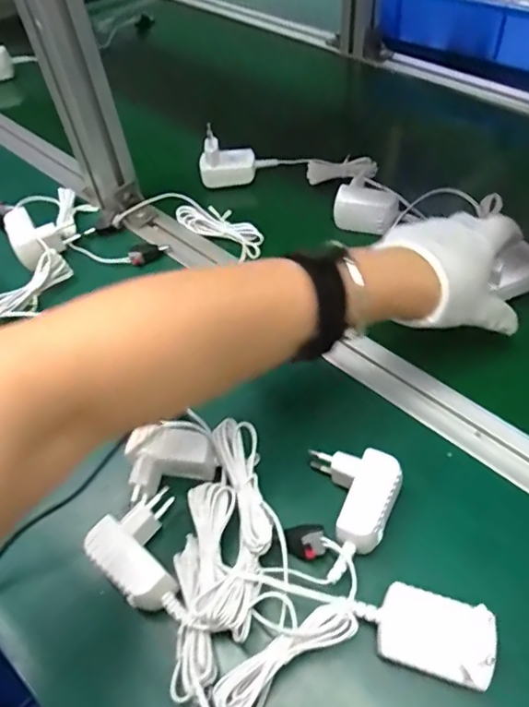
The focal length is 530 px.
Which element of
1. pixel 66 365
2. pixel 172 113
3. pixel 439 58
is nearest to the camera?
pixel 66 365

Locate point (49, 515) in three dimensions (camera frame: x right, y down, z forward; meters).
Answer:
(-0.139, 0.104, 0.340)

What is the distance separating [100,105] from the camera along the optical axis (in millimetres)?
493

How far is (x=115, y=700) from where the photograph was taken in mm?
350

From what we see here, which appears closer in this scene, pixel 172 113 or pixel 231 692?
pixel 231 692

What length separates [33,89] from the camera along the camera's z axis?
2.757 ft

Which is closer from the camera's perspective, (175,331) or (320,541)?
(175,331)

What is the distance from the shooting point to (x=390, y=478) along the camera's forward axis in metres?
0.333

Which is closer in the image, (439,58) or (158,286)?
(158,286)

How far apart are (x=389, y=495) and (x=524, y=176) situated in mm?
1129

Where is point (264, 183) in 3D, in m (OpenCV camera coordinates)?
(-0.001, -0.191, 0.593)

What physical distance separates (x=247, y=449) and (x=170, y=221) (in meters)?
0.316

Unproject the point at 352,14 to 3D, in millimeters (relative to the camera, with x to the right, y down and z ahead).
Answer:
(120, -462, 720)

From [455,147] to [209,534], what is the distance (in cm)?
116.1

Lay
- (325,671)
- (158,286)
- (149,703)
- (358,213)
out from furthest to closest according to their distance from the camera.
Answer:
(358,213) → (149,703) → (325,671) → (158,286)

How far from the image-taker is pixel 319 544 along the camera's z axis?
328 millimetres

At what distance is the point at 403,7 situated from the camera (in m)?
0.719

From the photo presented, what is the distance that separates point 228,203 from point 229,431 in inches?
13.32

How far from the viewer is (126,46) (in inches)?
34.25

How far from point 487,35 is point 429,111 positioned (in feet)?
1.626

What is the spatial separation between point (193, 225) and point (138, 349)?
0.326m

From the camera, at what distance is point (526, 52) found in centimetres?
67.7

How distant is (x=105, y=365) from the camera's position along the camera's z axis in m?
0.240
